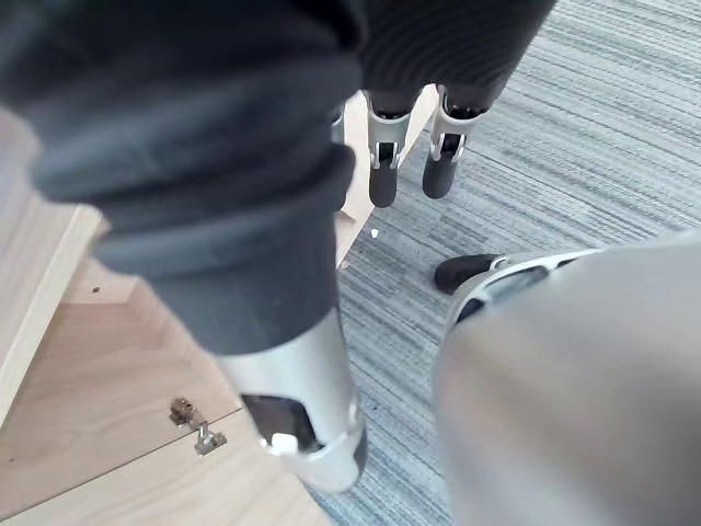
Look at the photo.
**Say the depth of the spot at [381, 118].
a: 21.9 inches
b: 14.0 inches
c: 8.9 inches
d: 5.7 inches**
d

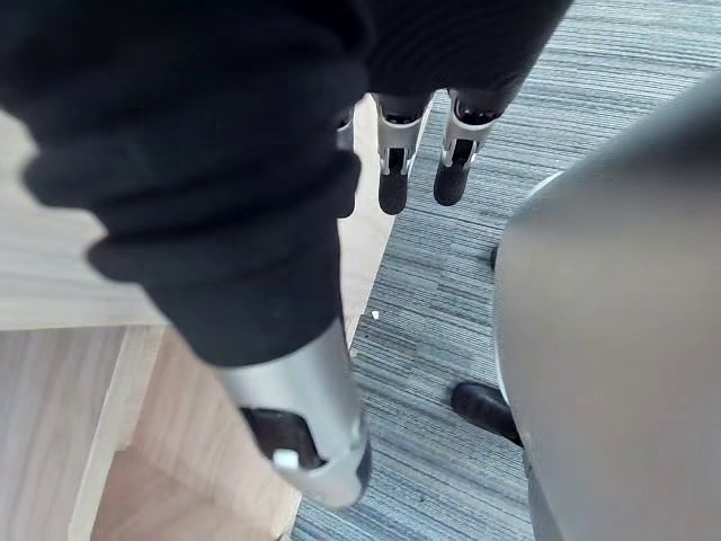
**Say the depth of the spot at [640, 457].
a: 4.2 inches
b: 2.3 inches
c: 0.7 inches
d: 1.3 inches**
a

